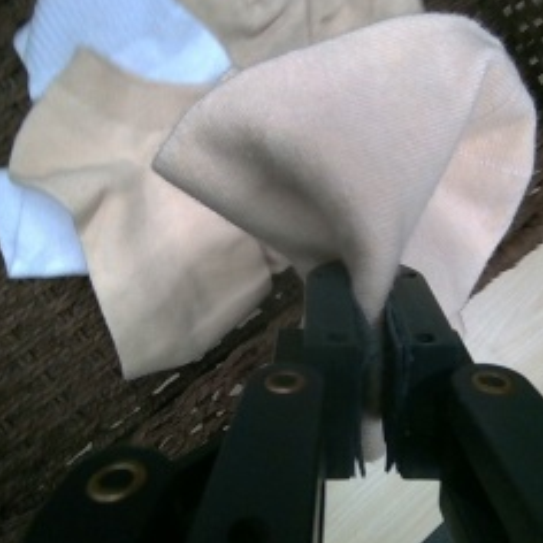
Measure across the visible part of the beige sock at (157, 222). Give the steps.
Physical span ≈ 13.6 cm
Edges: (70, 65), (221, 336)
Span in pixels = √((221 − 70)² + (336 − 65)²) = 310 px
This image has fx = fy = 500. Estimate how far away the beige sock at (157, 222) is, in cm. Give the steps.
Distance = focal length × physical span / span in pixels = 500 × 13.6 / 310 = 21.9 cm
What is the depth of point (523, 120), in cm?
11.7
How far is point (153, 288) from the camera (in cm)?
22.2
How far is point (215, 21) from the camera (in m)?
0.22
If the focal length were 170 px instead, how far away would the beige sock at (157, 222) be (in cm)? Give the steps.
Distance = focal length × physical span / span in pixels = 170 × 13.6 / 310 = 7.5 cm
